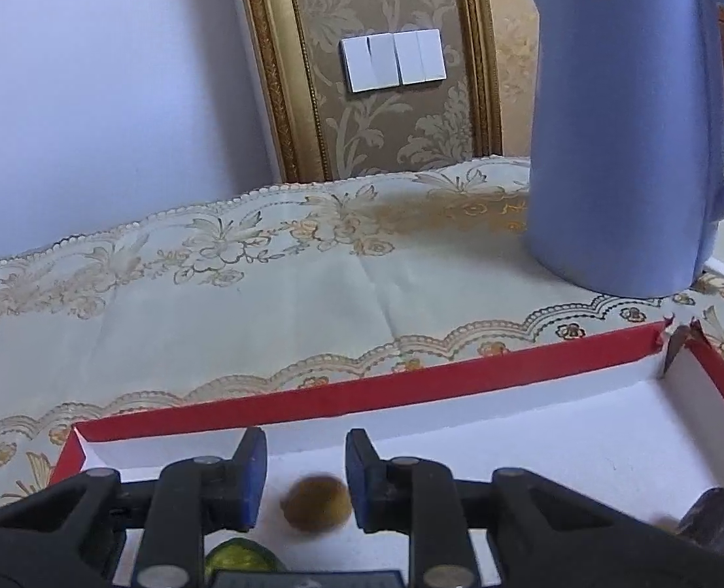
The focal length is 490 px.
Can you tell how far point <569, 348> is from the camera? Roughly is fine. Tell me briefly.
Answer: 219mm.
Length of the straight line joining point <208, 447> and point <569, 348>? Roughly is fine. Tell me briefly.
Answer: Just about 180mm.
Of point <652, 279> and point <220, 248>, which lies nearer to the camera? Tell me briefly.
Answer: point <652, 279>
